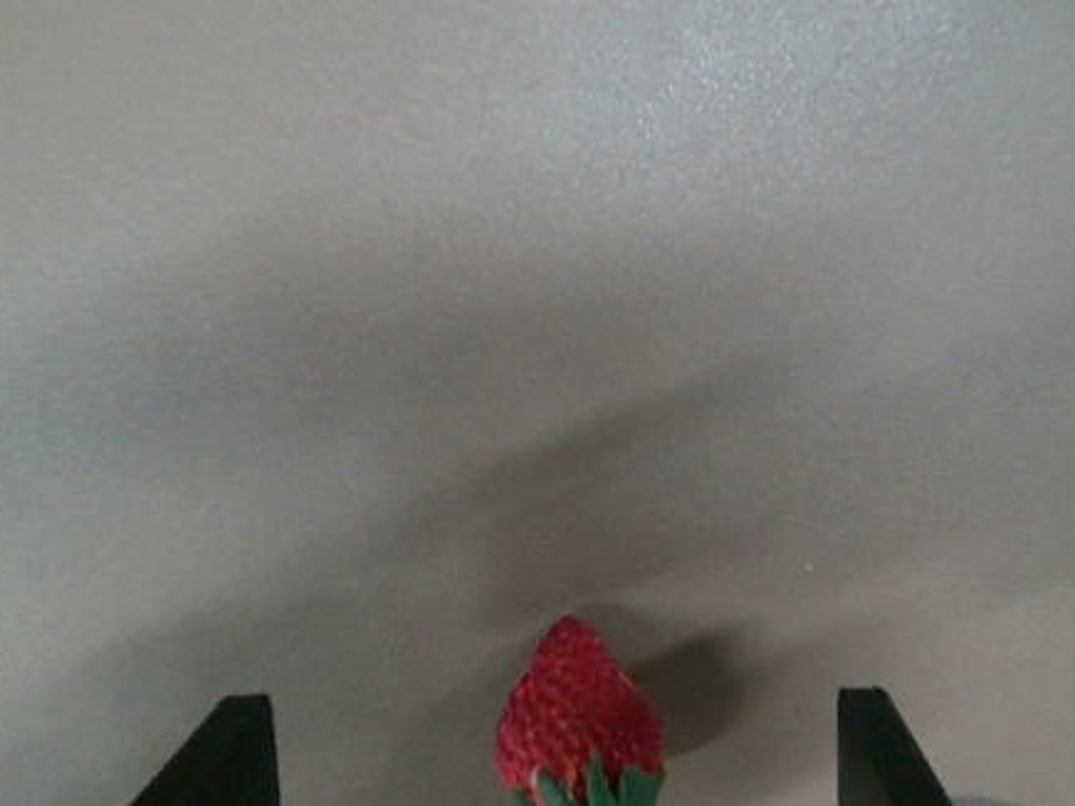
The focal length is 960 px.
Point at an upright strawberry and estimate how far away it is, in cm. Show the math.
Position in the image: (577, 730)
Edge pixels: (510, 792), (640, 690)
Apparent size = √((640 - 510)² + (792 - 690)²) = 165 px
Actual size ≈ 3.1 cm
Depth = focal length · actual size / apparent size = 960 · 3.1 / 165 = 18.0 cm
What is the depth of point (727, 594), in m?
0.194
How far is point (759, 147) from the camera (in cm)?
17.6
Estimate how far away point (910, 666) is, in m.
0.198
